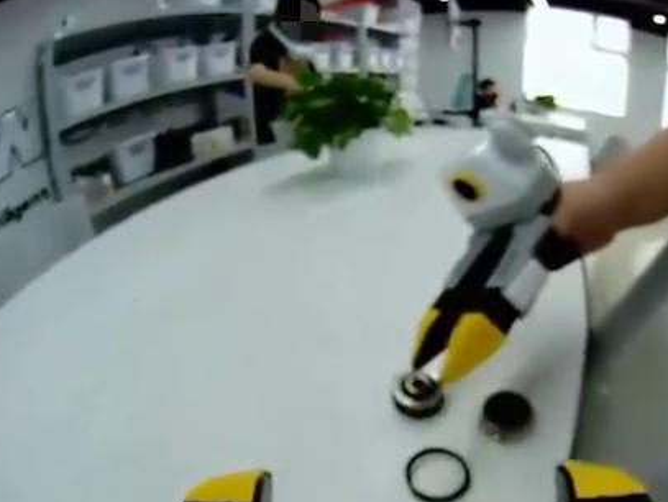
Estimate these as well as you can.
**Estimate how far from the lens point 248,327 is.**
About 38.7 centimetres

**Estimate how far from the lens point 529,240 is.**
About 21.0 centimetres

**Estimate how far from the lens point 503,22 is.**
About 385.6 centimetres

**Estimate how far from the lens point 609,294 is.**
About 32.7 centimetres

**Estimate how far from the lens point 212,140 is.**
About 234.1 centimetres

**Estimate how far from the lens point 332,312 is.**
About 38.9 centimetres

